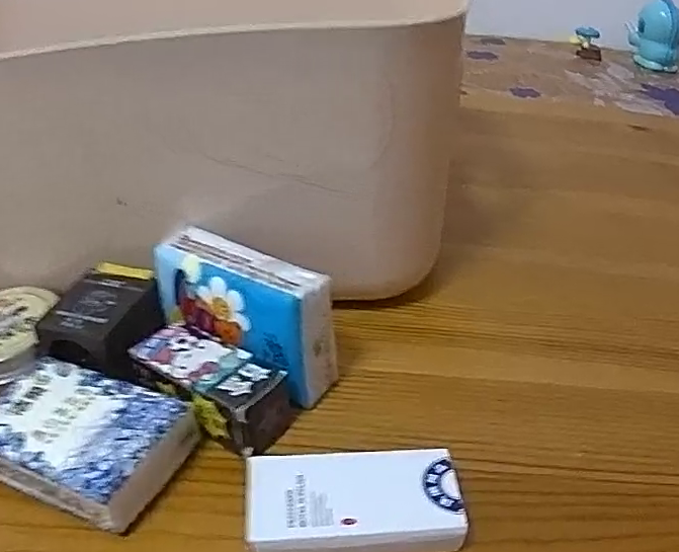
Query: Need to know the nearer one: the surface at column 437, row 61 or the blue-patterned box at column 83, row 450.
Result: Of the surface at column 437, row 61 and the blue-patterned box at column 83, row 450, nearest the camera position is the blue-patterned box at column 83, row 450.
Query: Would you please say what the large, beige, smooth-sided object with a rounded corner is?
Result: A plastic storage bin
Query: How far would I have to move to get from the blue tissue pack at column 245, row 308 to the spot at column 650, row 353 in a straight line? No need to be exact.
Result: A string stretched from the blue tissue pack at column 245, row 308 to the spot at column 650, row 353 would measure 160 mm.
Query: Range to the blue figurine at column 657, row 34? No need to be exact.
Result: The blue figurine at column 657, row 34 appears at a camera distance of 615 mm.
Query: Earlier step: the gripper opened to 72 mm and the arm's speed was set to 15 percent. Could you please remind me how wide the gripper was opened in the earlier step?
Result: 72 mm
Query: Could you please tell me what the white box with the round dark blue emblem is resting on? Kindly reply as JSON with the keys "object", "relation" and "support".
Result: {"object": "white box", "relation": "on", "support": "wooden table"}
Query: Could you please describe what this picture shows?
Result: Several small boxes and packets lie on a wooden surface in front of a large beige bin, with small blue toy-like figures in the background.
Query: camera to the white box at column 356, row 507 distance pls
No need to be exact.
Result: The image puts the white box at column 356, row 507 at a depth of 200 mm.
